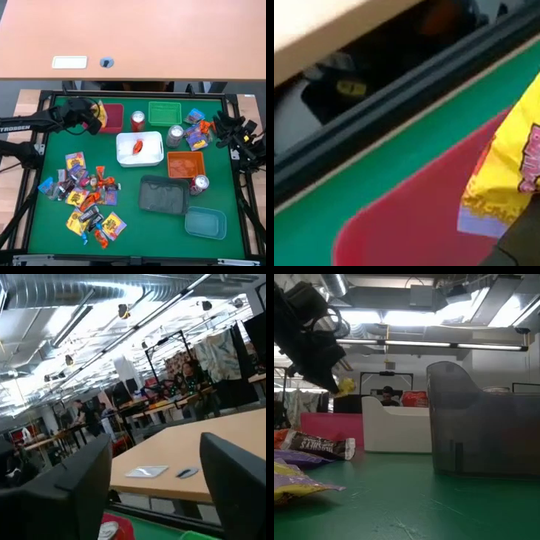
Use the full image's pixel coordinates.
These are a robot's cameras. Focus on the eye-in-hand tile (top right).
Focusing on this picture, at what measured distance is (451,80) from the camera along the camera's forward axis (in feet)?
0.963

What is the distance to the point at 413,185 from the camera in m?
0.189

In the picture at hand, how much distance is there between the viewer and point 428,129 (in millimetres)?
286

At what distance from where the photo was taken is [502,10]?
112.4cm

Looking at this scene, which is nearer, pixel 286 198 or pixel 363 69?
pixel 286 198

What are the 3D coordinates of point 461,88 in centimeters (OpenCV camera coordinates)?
(4.0, -3.2, 29.7)

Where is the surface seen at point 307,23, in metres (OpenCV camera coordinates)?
(-0.075, -0.085, 0.344)

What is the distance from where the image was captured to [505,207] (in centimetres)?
10.0

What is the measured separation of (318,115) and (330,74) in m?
0.113

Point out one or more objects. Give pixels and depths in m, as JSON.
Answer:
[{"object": "red tray", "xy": [397, 247], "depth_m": 0.196}]

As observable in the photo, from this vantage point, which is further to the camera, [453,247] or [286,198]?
[286,198]

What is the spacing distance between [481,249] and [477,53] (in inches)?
5.67

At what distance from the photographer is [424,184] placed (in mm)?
191

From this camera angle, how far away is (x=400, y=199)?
189 mm

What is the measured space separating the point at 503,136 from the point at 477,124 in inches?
7.12

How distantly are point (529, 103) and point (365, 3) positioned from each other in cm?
27.6

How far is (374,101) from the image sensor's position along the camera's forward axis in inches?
11.33
